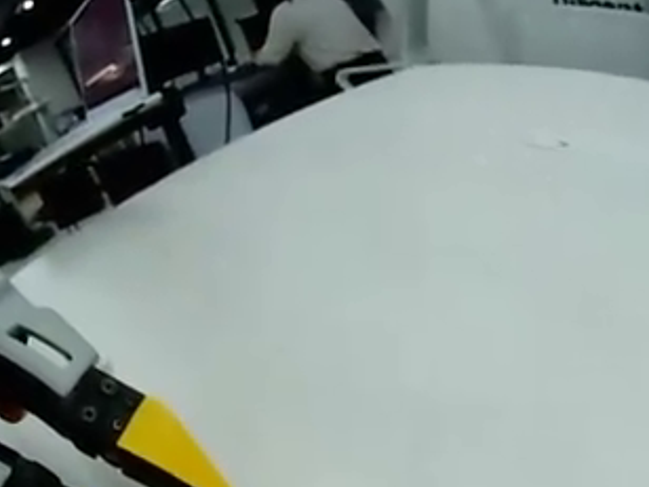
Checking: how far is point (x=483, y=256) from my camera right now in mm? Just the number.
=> 267
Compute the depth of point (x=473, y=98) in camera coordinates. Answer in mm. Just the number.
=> 657
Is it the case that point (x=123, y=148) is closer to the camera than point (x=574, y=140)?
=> no
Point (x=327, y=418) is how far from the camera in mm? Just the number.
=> 180
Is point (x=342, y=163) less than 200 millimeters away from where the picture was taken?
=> no
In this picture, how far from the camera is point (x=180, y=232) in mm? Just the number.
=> 406
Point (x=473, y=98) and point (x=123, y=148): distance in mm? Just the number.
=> 2469
